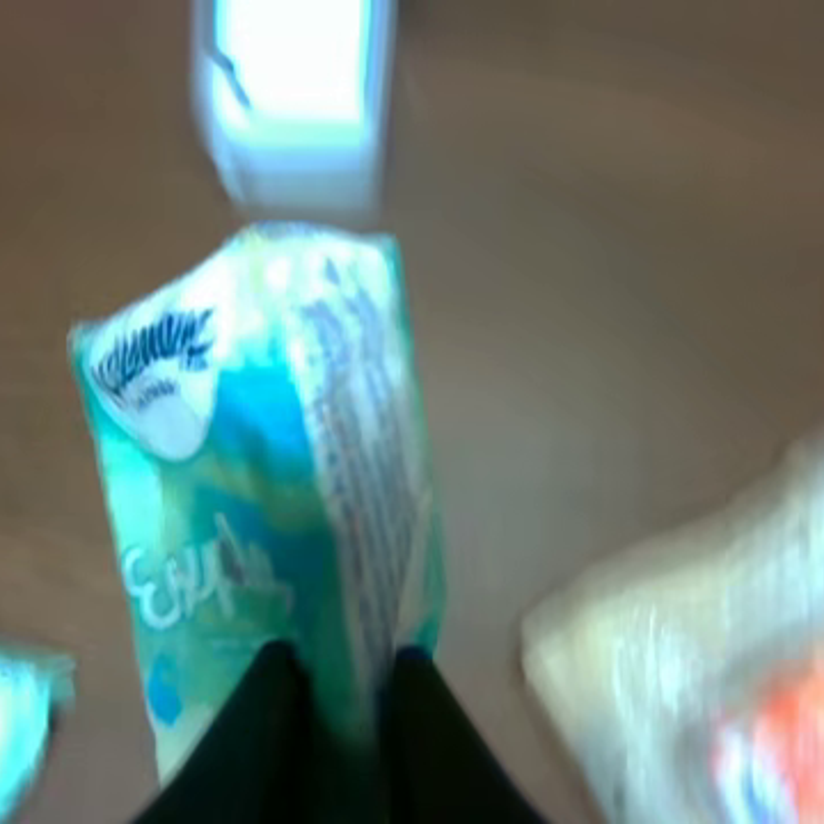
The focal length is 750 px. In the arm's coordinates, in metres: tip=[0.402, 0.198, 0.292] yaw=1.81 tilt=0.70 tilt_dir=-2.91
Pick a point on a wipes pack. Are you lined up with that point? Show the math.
Wipes pack: pixel (321, 584)
Spot straight below the gripper: (351, 681)
Offset right in the picture: about -0.003 m
Offset up in the picture: about 0.011 m
Picture right, in the arm's axes = (cos(yaw), sin(yaw)) = (cos(1.81), sin(1.81)) = (-0.237, 0.972)
Picture up, in the arm's axes = (-sin(yaw), cos(yaw)) = (-0.972, -0.237)
Move = offset right * picture right + offset up * picture up = -0.003 * (-0.237, 0.972) + 0.011 * (-0.972, -0.237) = (-0.010, -0.006) m
Target = tip + move = (0.402, 0.198) + (-0.010, -0.006) = (0.392, 0.192) m
Distance to move = sqrt((-0.010)^2 + (-0.006)^2) = 0.012 m
Lined up (within 0.02 m)? 0.012 < 0.02, so yes
